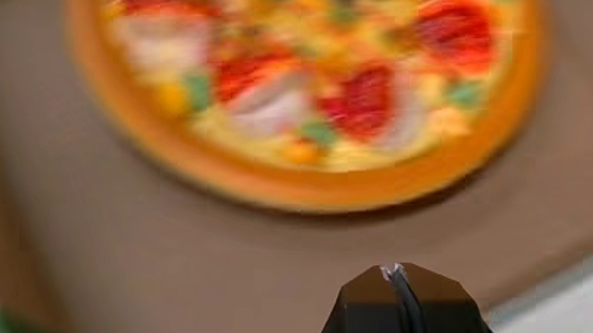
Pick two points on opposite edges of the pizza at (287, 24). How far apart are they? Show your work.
Actual span ≈ 14.4 cm
Opposite edges: (103, 24), (524, 24)
Apparent span = 524 - 103 = 421 px
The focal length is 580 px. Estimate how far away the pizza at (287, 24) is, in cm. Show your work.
Depth = focal length * actual span / apparent span = 580 * 14.4 / 421 = 19.8 cm
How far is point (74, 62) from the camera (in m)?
0.205
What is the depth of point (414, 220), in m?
0.194
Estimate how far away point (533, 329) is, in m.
0.186
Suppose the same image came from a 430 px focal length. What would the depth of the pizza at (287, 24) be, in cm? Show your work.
Depth = focal length * actual span / apparent span = 430 * 14.4 / 421 = 14.7 cm
